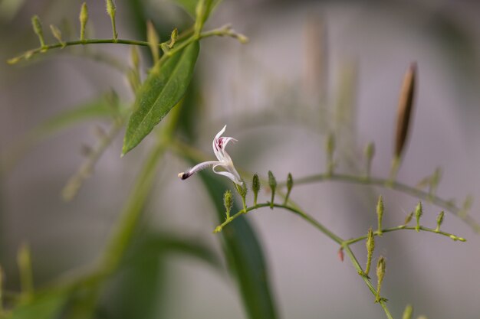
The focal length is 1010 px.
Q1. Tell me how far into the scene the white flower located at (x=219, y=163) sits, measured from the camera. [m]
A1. It's 0.170 metres away.

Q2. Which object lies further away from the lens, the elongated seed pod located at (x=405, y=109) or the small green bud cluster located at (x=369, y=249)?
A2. Probably the elongated seed pod.

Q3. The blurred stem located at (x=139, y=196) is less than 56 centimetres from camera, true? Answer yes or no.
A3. yes

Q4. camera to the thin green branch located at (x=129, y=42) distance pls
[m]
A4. About 0.164 metres.

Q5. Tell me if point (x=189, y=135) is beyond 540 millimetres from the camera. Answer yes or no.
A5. no

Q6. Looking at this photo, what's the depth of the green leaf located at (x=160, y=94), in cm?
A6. It's 17.2 centimetres away.

